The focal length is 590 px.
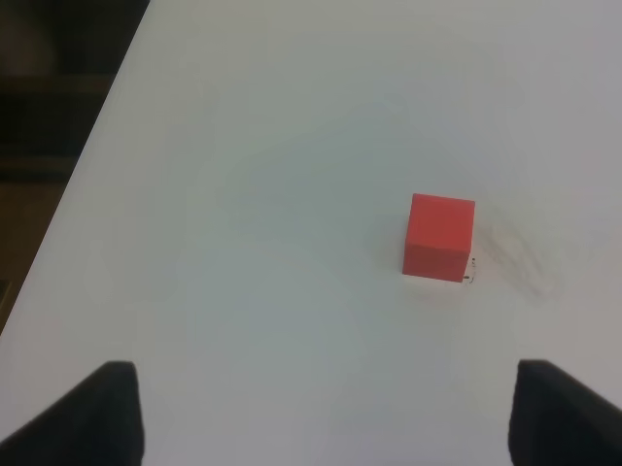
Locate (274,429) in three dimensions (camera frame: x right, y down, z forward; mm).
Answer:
(-20, 114, 338)

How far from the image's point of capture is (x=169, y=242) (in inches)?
16.57

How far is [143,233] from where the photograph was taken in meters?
0.43

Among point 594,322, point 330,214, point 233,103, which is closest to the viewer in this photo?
point 594,322

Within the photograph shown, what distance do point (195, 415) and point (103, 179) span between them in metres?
0.21

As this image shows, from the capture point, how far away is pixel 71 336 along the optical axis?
1.267 ft

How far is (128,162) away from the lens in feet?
1.54

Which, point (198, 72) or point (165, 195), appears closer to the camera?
point (165, 195)

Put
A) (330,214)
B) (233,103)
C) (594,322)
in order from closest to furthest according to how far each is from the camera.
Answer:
(594,322), (330,214), (233,103)

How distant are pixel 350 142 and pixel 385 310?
0.15m

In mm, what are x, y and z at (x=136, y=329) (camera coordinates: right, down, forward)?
(-112, 65, 384)

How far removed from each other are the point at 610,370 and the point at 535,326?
0.04 meters

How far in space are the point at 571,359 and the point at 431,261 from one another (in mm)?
97

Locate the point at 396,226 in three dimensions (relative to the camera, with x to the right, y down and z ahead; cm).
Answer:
(5.9, -0.2, 40.8)

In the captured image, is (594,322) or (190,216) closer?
(594,322)

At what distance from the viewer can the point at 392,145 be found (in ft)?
1.48

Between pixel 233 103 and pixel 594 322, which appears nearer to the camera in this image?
pixel 594 322

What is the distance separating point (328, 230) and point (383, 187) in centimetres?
5.4

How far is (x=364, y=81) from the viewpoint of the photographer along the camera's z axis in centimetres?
49.4

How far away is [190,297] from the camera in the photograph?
393 mm

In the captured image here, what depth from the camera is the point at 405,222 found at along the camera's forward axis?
0.41m

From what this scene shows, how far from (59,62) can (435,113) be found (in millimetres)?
1206

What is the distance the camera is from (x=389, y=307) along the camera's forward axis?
0.37 m
